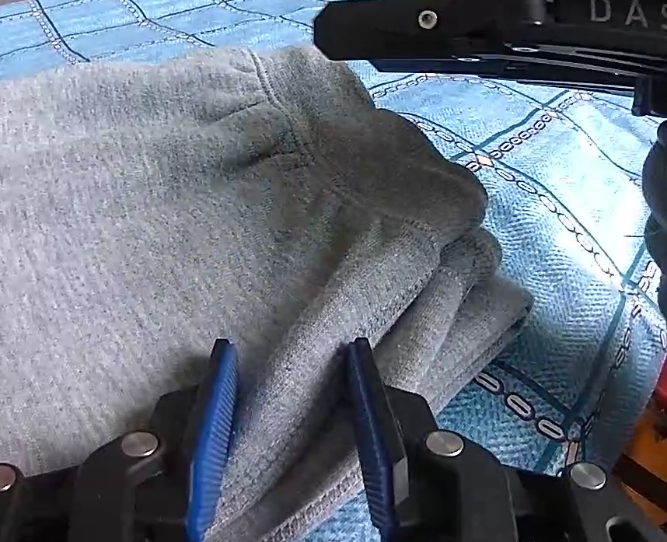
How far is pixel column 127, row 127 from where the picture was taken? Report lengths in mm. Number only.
174
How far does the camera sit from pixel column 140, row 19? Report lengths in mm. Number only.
538
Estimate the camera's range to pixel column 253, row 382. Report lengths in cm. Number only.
11.8
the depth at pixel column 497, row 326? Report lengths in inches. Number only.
6.1
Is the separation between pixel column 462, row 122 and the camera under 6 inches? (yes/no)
No.
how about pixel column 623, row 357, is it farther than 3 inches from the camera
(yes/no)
Yes.
